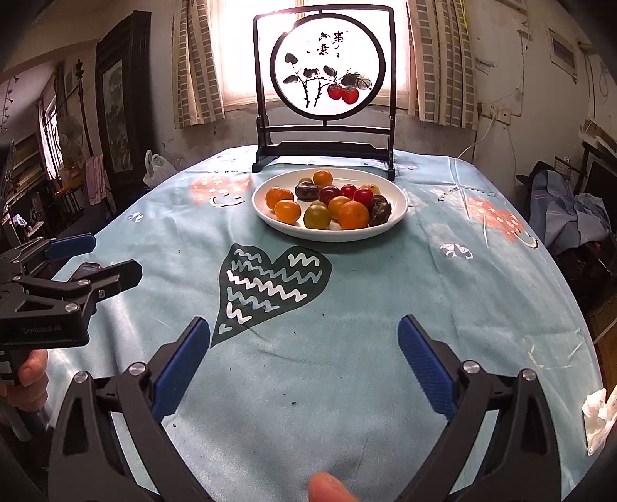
Q1. Would the surface at (202, 330) be farther from the viewpoint than the plate seen at (397, 216)?
[a] Yes
[b] No
A1. [b]

Q2. Going by depth from the camera, is the surface at (489, 249) the nearer one relative to the surface at (502, 224)?
[a] No
[b] Yes
A2. [b]

Q3. In this picture, how far from the camera is the surface at (257, 380)?
[a] 355 mm
[b] 177 mm
[c] 89 mm
[d] 710 mm
A3. [b]

Q4. Tell me the distance from the viewpoint to the surface at (130, 143).
[a] 1184 mm
[b] 578 mm
A4. [a]

Q5. For this image, is the surface at (223, 139) less than 710 mm away from the camera?
[a] No
[b] Yes
A5. [a]

